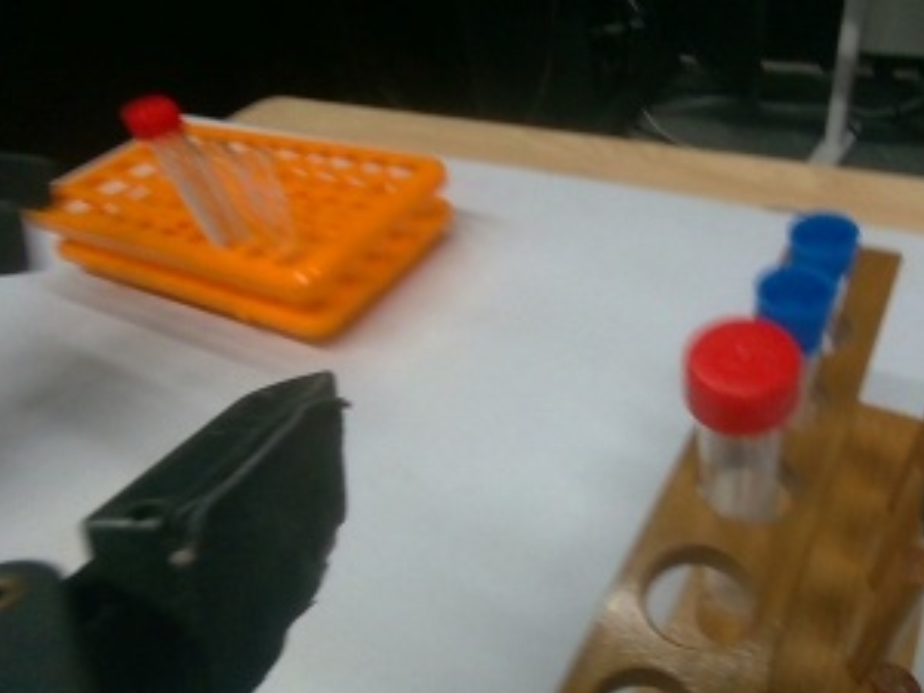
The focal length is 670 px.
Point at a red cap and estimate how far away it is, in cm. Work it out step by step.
Pixel: (746, 355)
Opposite edges: (743, 318), (743, 432)
Apparent size = 432 − 318 = 114 px
Real size ≈ 2.1 cm
Depth = focal length × real size / apparent size = 670 × 2.1 / 114 = 12.3 cm
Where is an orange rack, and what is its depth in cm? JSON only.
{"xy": [297, 284], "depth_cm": 31.3}
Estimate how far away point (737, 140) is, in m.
1.78
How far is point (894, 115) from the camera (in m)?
1.74
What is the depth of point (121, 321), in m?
0.39
